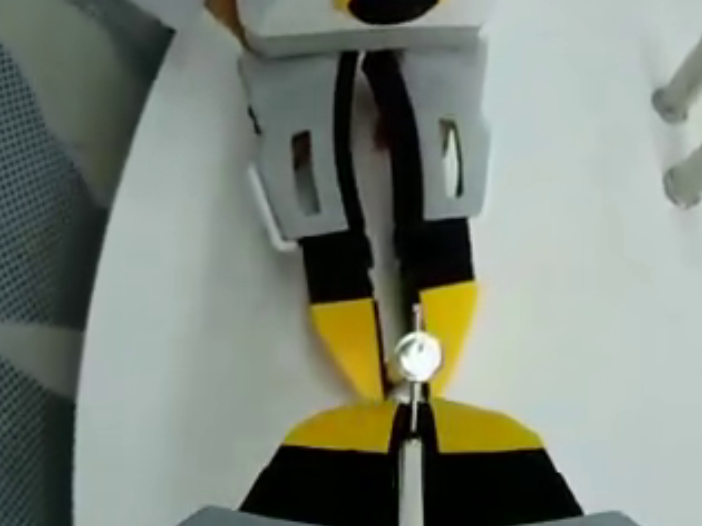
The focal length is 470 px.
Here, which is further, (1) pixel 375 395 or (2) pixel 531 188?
(2) pixel 531 188

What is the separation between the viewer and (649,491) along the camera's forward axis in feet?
0.518

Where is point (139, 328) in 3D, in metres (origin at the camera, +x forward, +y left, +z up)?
(0.186, 0.090, -0.030)

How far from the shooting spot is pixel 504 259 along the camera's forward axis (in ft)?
0.643

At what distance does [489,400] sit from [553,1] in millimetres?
254

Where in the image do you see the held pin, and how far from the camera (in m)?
[420, 357], 0.123 m

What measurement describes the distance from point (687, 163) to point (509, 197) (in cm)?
10.0

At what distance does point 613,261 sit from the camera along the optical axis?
0.195m

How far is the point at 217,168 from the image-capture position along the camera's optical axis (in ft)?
0.695

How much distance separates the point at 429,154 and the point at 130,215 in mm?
141

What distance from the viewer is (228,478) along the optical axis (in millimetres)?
167

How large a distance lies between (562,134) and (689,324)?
11.8 cm

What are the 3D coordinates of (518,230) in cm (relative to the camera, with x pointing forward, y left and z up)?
(20.1, -7.4, 1.3)

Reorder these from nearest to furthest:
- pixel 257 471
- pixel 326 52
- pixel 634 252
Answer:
pixel 326 52
pixel 257 471
pixel 634 252

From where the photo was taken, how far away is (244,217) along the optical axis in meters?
0.204

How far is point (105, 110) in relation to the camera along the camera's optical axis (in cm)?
24.7

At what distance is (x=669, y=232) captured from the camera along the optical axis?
199 millimetres

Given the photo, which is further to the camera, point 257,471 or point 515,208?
point 515,208
